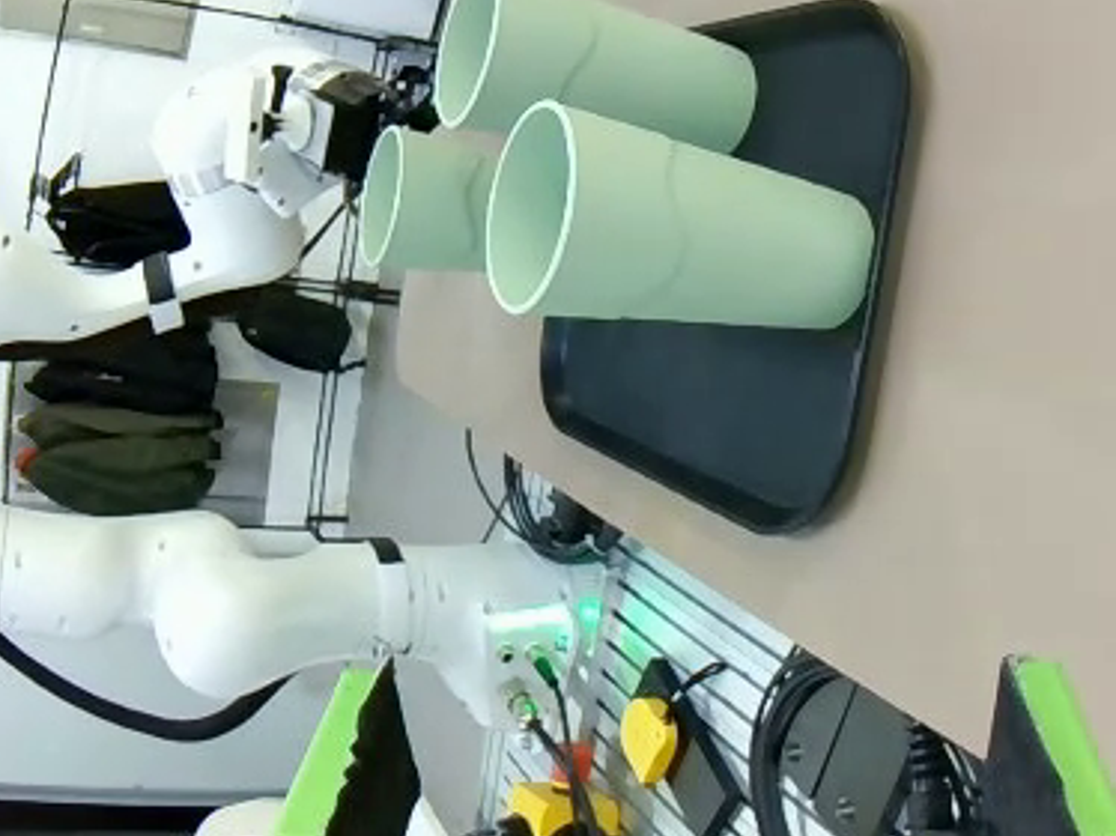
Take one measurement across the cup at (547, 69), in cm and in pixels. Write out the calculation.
Actual size ≈ 17.2 cm
Edge pixels: (441, 34), (741, 135)
Size in the image = √((741 − 441)² + (135 − 34)²) = 317 px
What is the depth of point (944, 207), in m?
0.449
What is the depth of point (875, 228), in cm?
47.5
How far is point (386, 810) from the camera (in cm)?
12.9
